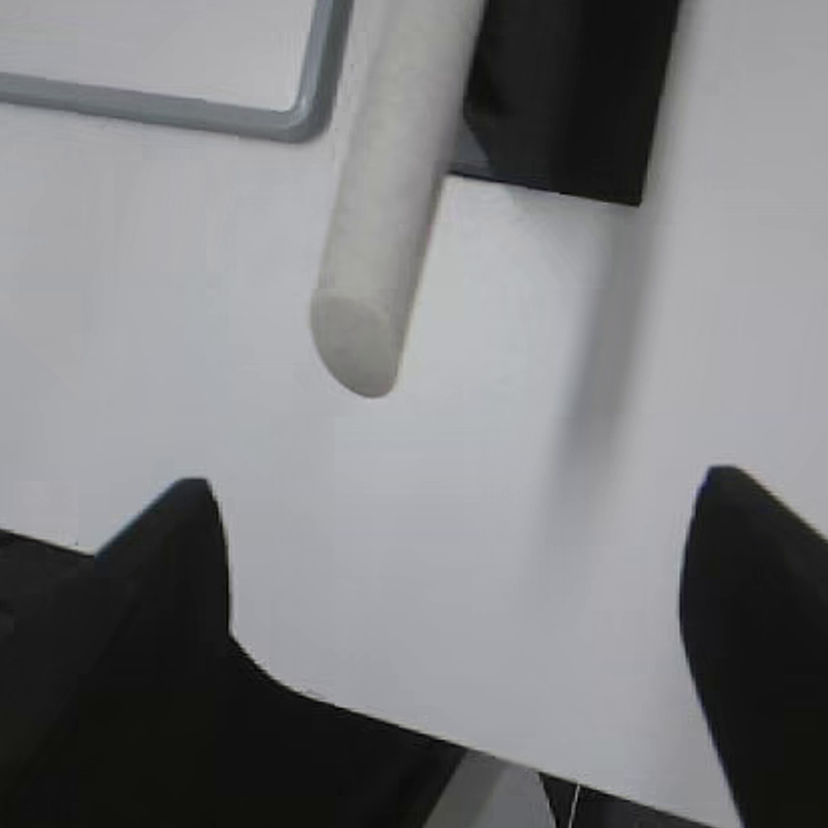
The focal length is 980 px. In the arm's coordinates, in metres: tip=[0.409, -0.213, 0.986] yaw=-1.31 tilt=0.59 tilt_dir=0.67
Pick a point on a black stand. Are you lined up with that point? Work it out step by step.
Black stand: pixel (572, 45)
Where the gripper would land: (609, 490)
Gap right in the picture ≈ -0.006 m
Gap up in the picture ≈ 0.142 m
Picture right, in the arm's axes = (cos(yaw), sin(yaw)) = (cos(-1.31), sin(-1.31)) = (0.258, -0.966)
Picture up, in the arm's axes = (-sin(yaw), cos(yaw)) = (0.966, 0.258)
Move = gap right · picture right + gap up · picture up = -0.006 · (0.258, -0.966) + 0.142 · (0.966, 0.258) = (0.136, 0.042) m
Goal = tip + move = (0.409, -0.213) + (0.136, 0.042) = (0.545, -0.171) m
Length of the move = √(0.136² + 0.042²) = 0.142 m
Lined up (within 0.02 m)? 0.142 ≥ 0.02, so no
